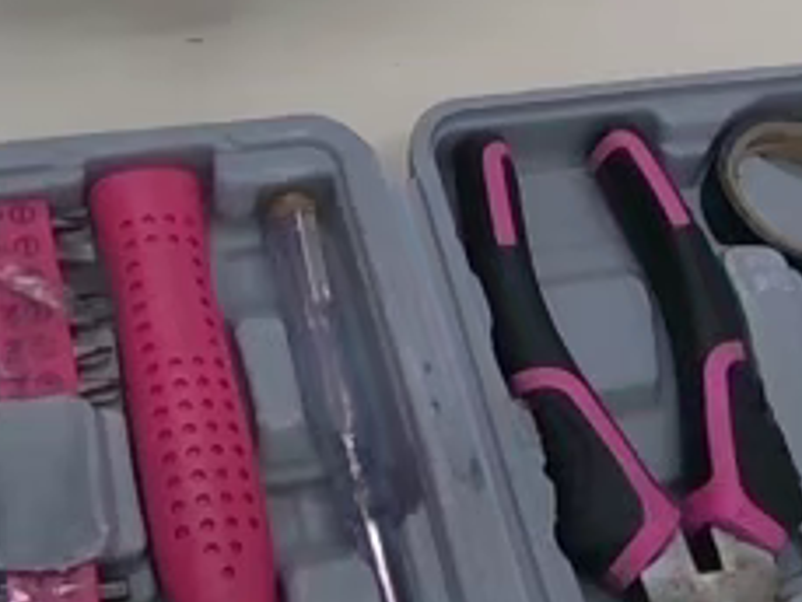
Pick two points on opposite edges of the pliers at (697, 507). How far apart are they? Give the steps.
Physical size ≈ 4.8 cm
Edges: (566, 552), (795, 475)
Size in pixels = √((795 - 566)² + (552 - 475)²) = 242 px
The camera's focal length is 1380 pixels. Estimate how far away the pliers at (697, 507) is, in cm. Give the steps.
Distance from the camera = focal length × physical size / size in pixels = 1380 × 4.8 / 242 = 27.4 cm
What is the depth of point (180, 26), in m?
0.334
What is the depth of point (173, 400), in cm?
25.8
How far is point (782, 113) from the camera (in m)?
0.322
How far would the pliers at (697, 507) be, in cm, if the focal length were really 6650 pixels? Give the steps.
Distance from the camera = focal length × physical size / size in pixels = 6650 × 4.8 / 242 = 131.9 cm
